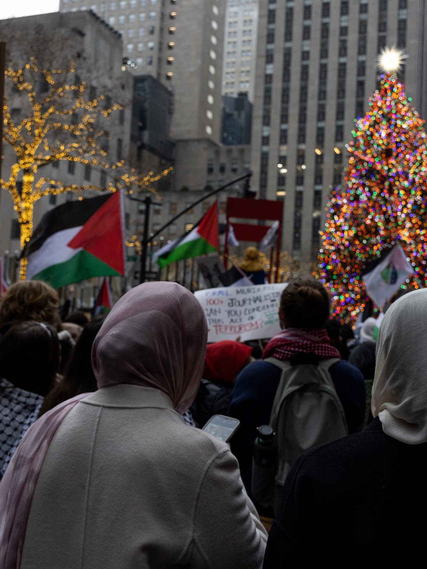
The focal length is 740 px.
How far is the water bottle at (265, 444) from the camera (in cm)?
387.9
